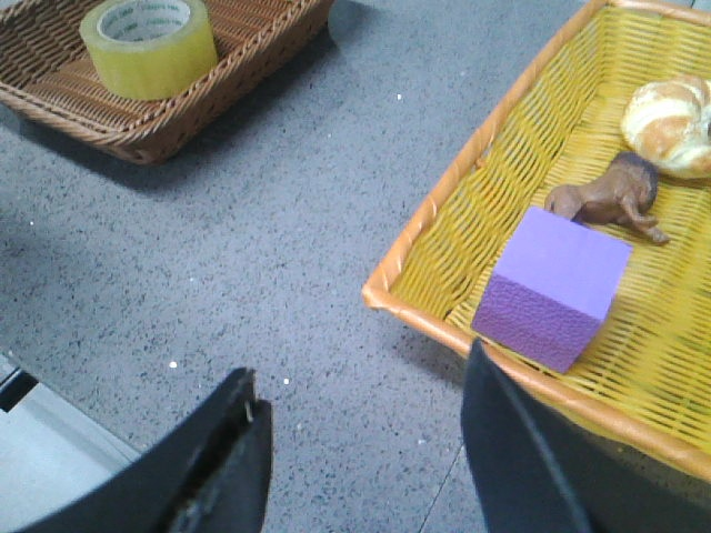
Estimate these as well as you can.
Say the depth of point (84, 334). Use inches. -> 14.3
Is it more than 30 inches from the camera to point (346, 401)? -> No.
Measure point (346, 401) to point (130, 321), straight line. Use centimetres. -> 15.6
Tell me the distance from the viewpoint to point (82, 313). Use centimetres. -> 37.4
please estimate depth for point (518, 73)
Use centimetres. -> 53.7
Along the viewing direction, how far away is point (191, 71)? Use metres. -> 0.494
